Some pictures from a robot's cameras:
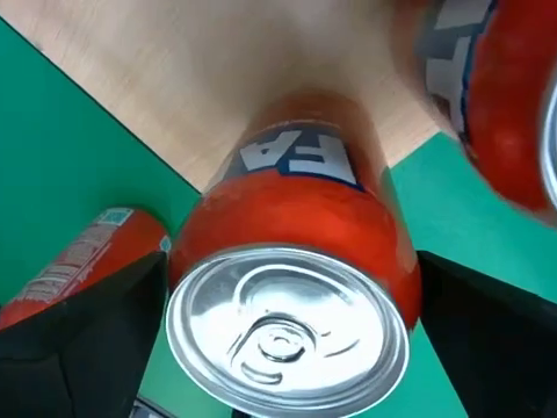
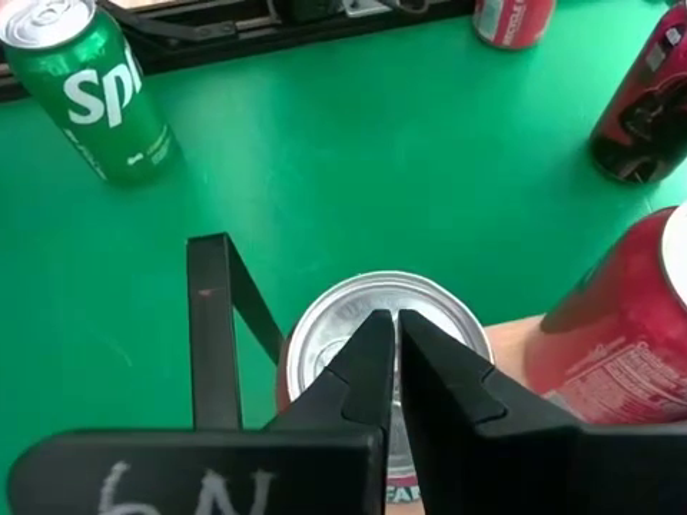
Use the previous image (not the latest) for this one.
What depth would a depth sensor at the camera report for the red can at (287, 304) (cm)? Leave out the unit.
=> 8.7
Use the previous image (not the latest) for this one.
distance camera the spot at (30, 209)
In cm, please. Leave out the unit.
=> 28.8
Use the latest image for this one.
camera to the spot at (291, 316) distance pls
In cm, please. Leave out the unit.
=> 30.4
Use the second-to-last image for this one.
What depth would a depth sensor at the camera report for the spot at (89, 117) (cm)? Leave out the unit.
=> 24.3
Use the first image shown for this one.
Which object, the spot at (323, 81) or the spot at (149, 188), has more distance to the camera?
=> spot at (149, 188)
